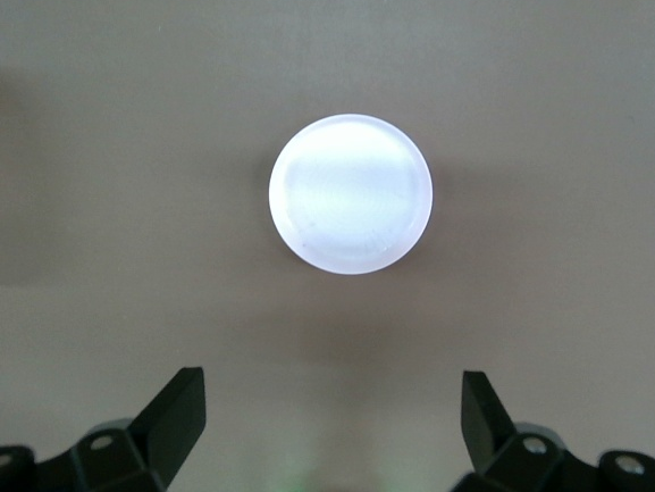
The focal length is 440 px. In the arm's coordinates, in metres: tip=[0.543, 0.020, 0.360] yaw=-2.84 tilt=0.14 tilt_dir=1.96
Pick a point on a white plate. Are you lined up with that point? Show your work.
White plate: pixel (352, 180)
Going straight down, the gripper lands at: (349, 195)
Error right in the picture ~ 0.003 m
Error up in the picture ~ 0.018 m
Picture right, in the arm's axes = (cos(yaw), sin(yaw)) = (cos(-2.84), sin(-2.84)) = (-0.955, -0.297)
Picture up, in the arm's axes = (-sin(yaw), cos(yaw)) = (0.297, -0.955)
Move = error right * picture right + error up * picture up = 0.003 * (-0.955, -0.297) + 0.018 * (0.297, -0.955) = (0.002, -0.018) m
Goal = tip + move = (0.543, 0.020) + (0.002, -0.018) = (0.545, 0.002) m
Distance to move = sqrt(0.002**2 + (-0.018)**2) = 0.018 m
Lined up (within 0.02 m)? 0.018 < 0.02, so yes
